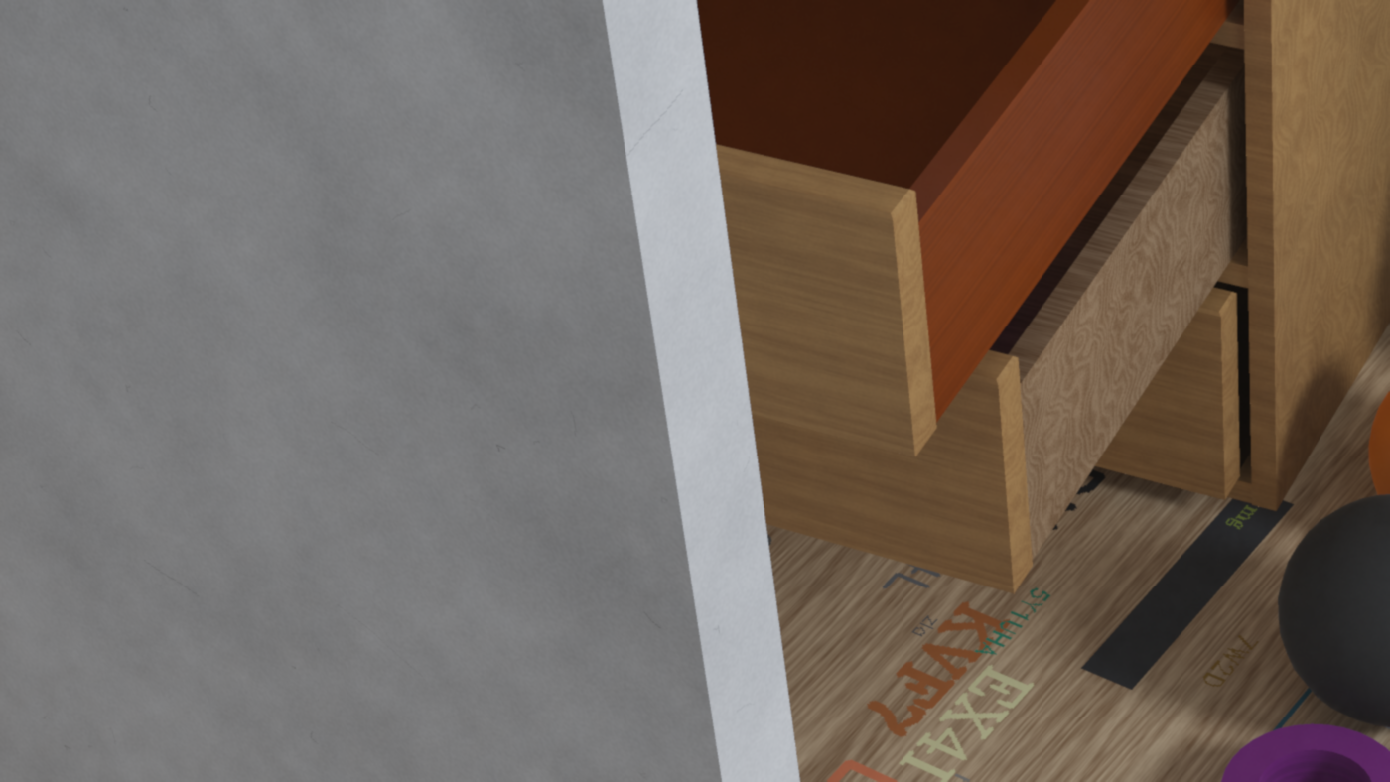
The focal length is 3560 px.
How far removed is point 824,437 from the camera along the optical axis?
0.951 meters

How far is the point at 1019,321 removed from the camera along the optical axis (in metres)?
1.040

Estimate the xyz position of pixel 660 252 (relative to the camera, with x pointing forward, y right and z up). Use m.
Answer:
(0.541, -0.005, 0.021)

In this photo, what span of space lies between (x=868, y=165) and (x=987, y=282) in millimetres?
84

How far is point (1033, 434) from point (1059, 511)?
40 millimetres

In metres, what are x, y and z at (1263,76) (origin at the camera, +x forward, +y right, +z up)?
(1.005, 0.160, 0.089)

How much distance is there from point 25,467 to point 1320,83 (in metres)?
0.477

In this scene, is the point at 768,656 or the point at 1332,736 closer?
the point at 768,656

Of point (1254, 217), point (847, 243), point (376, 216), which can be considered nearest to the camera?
point (376, 216)

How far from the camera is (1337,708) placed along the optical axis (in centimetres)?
101.5

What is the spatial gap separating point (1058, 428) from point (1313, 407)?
0.184 meters

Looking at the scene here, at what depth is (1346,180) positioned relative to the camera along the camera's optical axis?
3.579ft

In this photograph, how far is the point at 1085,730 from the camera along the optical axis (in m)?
1.044

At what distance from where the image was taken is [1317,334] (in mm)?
1102

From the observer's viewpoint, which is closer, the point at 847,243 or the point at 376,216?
the point at 376,216

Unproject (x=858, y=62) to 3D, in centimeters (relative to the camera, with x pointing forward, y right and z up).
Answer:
(100.0, 4.6, 9.2)

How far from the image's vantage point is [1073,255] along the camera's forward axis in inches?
41.76

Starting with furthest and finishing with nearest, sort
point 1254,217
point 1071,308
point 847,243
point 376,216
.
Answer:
1. point 1254,217
2. point 1071,308
3. point 847,243
4. point 376,216

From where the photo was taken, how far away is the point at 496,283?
1.855 feet

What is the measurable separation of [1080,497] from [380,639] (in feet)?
1.644

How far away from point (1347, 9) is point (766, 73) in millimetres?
181

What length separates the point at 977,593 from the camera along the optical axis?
109.4 centimetres
